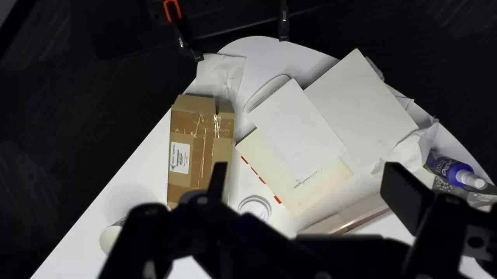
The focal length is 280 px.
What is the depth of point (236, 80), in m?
0.693
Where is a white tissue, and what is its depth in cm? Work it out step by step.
Location: (219, 70)
Endpoints: (196, 69), (241, 81)
Apparent size = sqrt((241 - 196)**2 + (81 - 69)**2) = 47 px
Actual size ~ 11.2 cm
Depth = focal length * actual size / apparent size = 280 * 11.2 / 47 = 66.7 cm
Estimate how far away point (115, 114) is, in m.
1.509
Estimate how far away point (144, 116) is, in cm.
149.8
